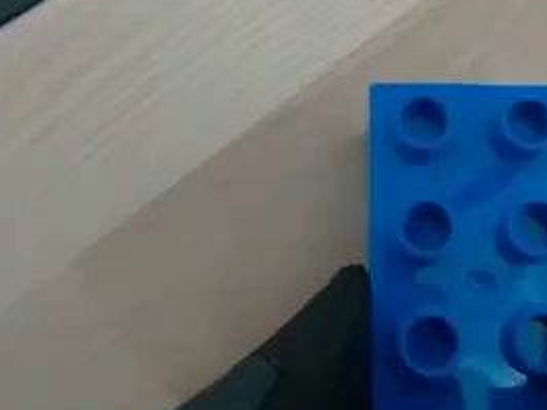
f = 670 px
the spot at <438, 156> z-depth ... 10 centimeters
the blue block @ <473, 301> z-depth ... 9 centimeters
the spot at <15, 139> z-depth ... 13 centimeters
the spot at <65, 13> z-depth ... 13 centimeters
